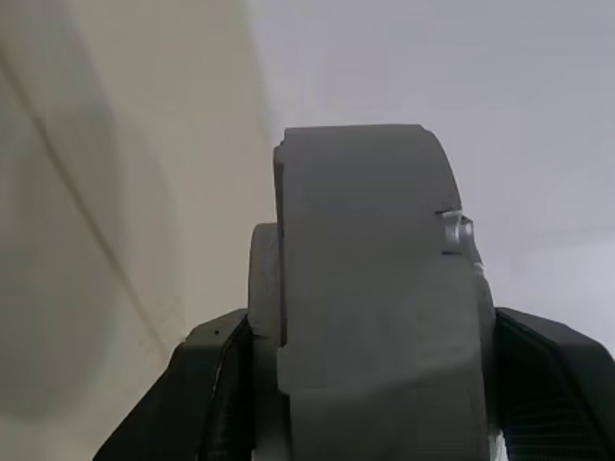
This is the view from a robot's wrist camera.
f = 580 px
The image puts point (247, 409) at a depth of 8.1 cm.
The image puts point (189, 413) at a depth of 6.7 cm.
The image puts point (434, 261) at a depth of 8.8 cm.
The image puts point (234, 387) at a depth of 7.5 cm.
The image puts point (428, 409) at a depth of 7.8 cm.
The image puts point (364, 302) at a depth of 8.4 cm.
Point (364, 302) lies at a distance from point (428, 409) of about 1.8 cm.
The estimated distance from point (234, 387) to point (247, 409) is 0.8 cm.
